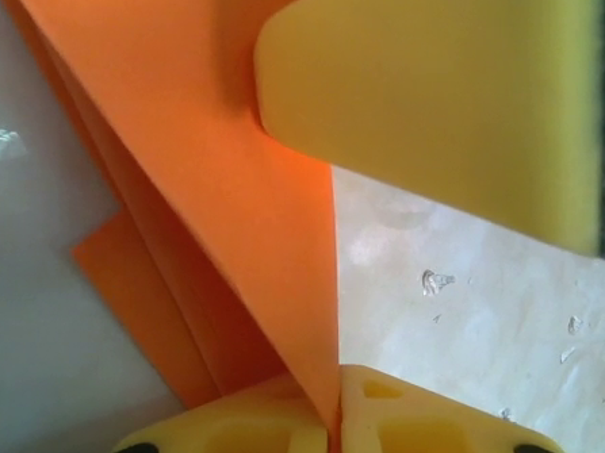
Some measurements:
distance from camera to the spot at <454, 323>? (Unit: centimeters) Estimated at 12.7 cm.
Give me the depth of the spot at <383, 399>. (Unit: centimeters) Maybe 7.7 cm.
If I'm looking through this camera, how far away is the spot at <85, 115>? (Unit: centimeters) 6.8 cm or so.
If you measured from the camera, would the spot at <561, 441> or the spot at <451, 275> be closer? Closer: the spot at <451, 275>
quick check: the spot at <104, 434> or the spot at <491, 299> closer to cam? The spot at <104, 434> is nearer.
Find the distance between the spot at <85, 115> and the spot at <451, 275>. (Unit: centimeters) 8.8 cm
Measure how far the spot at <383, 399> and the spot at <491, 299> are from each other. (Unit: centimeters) Straight line: 7.2 cm.
